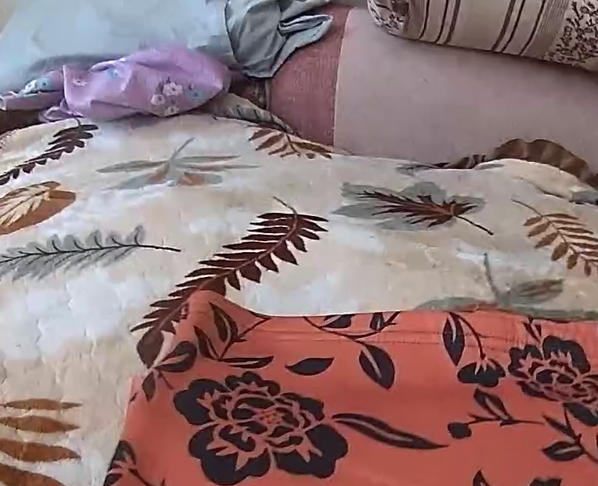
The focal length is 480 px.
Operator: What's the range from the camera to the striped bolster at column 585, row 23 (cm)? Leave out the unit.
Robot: 48.9
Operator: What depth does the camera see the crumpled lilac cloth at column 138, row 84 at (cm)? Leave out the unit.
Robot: 58.5
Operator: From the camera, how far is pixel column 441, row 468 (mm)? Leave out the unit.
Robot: 179
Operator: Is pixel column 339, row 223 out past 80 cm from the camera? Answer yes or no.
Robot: no
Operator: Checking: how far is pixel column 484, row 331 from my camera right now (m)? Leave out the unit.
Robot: 0.261
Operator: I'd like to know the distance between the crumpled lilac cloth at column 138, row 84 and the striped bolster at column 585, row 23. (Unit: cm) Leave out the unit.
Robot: 56.4
